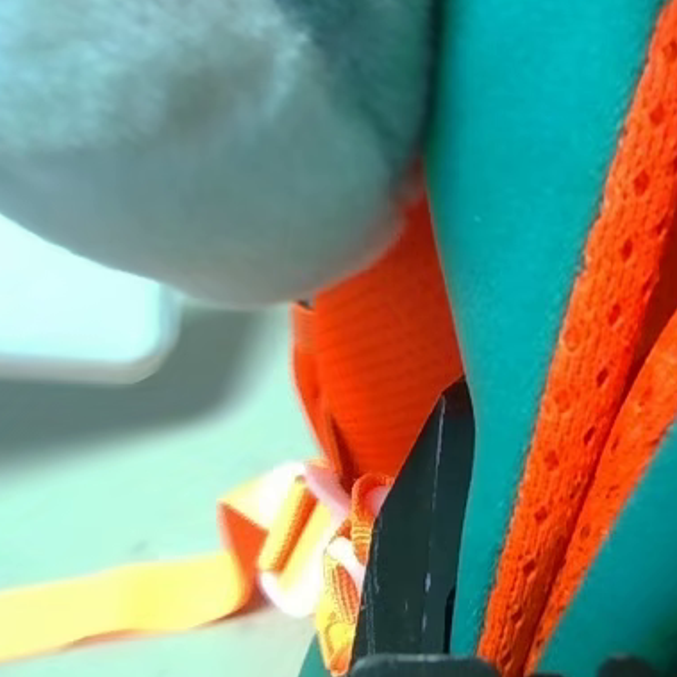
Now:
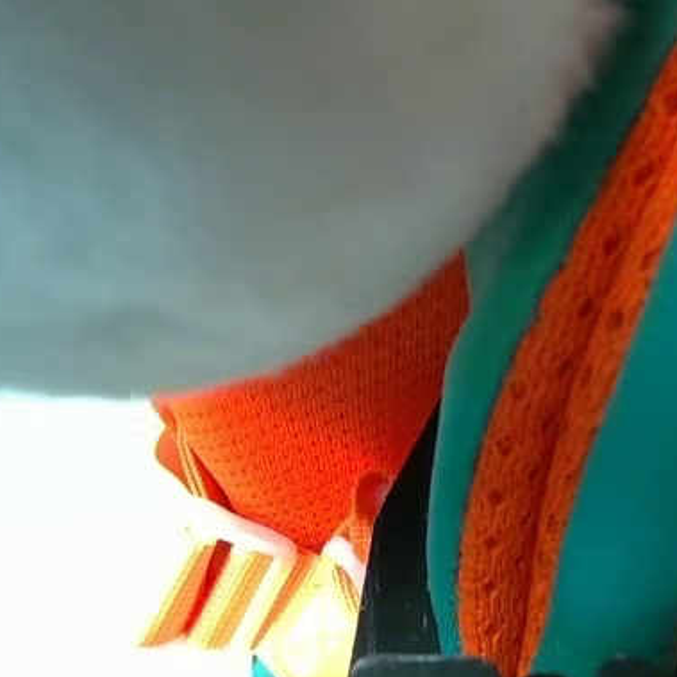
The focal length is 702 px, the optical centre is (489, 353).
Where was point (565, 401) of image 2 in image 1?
moved
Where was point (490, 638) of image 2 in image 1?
moved
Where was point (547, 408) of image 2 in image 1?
moved
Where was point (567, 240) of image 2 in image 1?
moved
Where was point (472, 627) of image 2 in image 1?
moved
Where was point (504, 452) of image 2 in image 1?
moved
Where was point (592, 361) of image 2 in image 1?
moved
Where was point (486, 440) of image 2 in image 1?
moved
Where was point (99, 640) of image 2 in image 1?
out of view
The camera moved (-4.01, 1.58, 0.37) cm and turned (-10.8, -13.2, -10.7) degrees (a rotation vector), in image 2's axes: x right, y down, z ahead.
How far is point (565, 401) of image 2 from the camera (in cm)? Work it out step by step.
In image 1: it moved, so can't triangulate
Depth ≈ 6.4 cm
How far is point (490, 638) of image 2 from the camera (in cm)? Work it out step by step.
In image 1: it moved, so can't triangulate
Depth ≈ 7.7 cm
